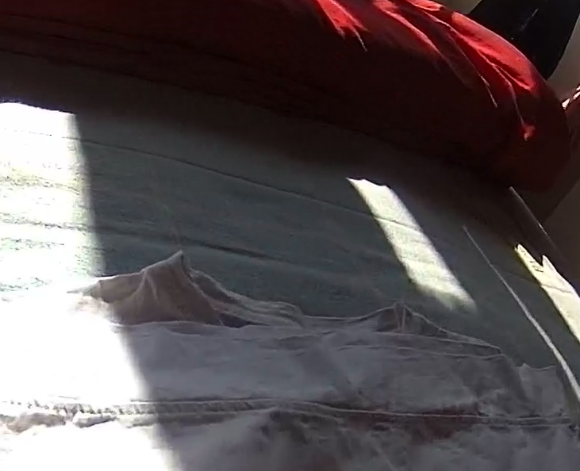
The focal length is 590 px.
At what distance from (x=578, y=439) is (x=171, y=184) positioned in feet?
1.227

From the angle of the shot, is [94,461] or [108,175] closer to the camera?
[94,461]

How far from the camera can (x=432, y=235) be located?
23.50 inches

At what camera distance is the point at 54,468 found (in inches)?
7.80

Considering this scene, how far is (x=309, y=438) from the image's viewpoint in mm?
279

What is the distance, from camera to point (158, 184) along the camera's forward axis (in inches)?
16.15

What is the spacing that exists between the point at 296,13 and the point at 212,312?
0.425 meters

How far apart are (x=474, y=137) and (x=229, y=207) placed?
53.4 centimetres

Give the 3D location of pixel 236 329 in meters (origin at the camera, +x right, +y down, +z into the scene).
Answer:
(-0.029, 0.051, 0.319)

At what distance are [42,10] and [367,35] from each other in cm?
37.5

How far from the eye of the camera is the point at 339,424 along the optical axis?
0.978 ft

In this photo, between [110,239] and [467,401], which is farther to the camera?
[467,401]

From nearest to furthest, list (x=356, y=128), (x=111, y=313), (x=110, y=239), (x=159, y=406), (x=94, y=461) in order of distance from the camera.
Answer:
(x=94, y=461)
(x=159, y=406)
(x=111, y=313)
(x=110, y=239)
(x=356, y=128)

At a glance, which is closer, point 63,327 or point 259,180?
point 63,327

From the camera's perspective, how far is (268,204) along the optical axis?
0.466m

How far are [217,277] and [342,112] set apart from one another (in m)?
0.407

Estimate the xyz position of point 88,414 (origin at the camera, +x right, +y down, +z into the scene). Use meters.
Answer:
(-0.083, 0.074, 0.227)

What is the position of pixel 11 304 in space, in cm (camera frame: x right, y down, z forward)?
(-13.1, 3.0, 25.6)

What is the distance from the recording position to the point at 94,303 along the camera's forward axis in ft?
0.935

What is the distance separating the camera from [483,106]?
0.821m

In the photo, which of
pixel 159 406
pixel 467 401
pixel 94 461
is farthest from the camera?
pixel 467 401

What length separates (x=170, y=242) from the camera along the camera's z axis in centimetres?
36.2

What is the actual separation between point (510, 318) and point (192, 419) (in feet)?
1.329
